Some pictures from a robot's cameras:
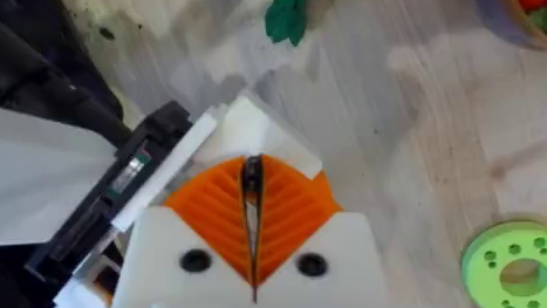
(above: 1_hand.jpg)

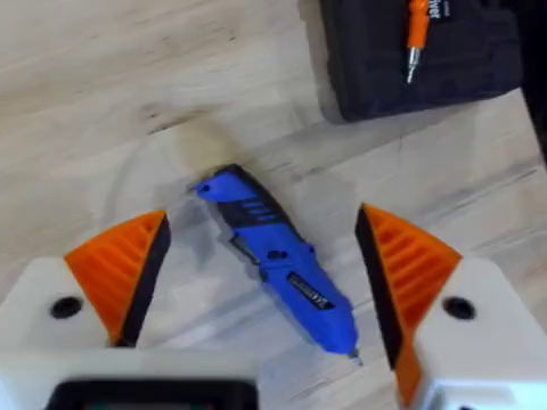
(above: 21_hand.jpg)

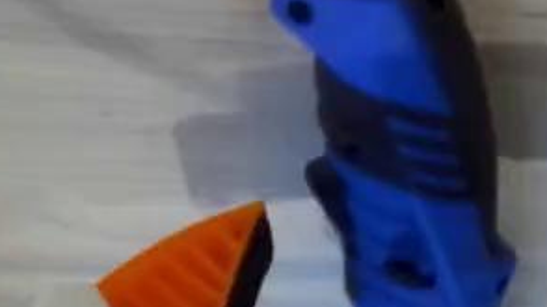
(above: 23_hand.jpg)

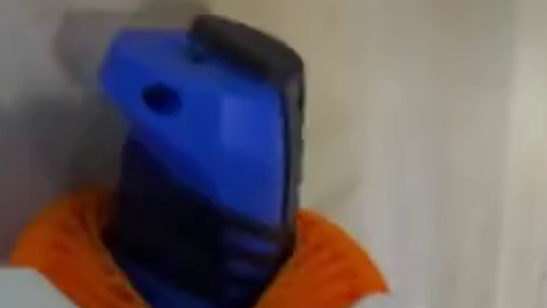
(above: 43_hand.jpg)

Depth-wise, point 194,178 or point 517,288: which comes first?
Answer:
Point 194,178
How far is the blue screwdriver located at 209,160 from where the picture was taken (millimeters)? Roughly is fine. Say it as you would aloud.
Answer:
One hundred sixty-three millimetres
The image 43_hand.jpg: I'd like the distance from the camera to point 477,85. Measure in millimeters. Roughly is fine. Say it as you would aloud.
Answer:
Three hundred twenty-five millimetres
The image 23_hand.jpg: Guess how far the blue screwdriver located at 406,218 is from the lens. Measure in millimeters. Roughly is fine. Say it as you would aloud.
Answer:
One hundred ninety-five millimetres
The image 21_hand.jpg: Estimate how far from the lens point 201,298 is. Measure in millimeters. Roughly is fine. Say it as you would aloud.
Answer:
Three hundred eighty-six millimetres
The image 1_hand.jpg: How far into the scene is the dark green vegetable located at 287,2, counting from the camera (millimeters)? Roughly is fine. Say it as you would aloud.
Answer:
Three hundred twenty-two millimetres
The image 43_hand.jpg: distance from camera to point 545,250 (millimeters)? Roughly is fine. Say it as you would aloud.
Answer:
Four hundred eighty-six millimetres
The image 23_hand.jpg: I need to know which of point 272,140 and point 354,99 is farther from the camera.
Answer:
Point 272,140
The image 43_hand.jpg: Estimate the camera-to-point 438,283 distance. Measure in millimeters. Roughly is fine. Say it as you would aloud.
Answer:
Three hundred eighty-eight millimetres
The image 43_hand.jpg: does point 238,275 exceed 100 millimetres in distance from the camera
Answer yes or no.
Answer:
Yes
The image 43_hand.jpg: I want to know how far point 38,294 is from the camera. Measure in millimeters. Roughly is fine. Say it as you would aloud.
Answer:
One hundred forty-two millimetres
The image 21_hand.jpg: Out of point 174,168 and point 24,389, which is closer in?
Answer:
Point 24,389
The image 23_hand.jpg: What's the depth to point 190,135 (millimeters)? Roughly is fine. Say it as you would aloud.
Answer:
Two hundred thirty-one millimetres
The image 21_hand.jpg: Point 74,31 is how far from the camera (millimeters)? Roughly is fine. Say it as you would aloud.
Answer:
Three hundred fifty-four millimetres
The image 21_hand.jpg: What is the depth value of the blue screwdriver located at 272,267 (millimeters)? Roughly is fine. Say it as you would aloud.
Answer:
Three hundred sixty-six millimetres
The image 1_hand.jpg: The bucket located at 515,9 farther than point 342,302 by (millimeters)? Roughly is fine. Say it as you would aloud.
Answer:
One hundred thirty millimetres
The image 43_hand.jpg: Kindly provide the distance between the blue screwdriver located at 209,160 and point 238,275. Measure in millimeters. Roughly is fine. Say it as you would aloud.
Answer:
Twenty-seven millimetres
